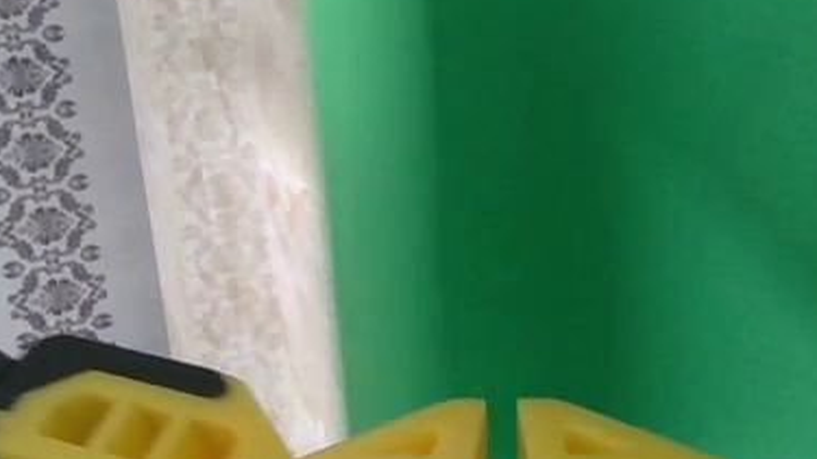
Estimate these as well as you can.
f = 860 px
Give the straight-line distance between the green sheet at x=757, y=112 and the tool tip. around 49 millimeters
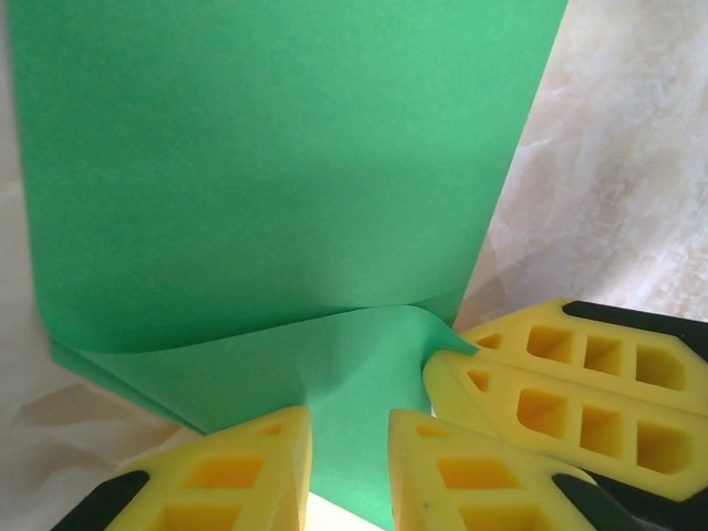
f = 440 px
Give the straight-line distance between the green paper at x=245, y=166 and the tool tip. around 59 millimeters
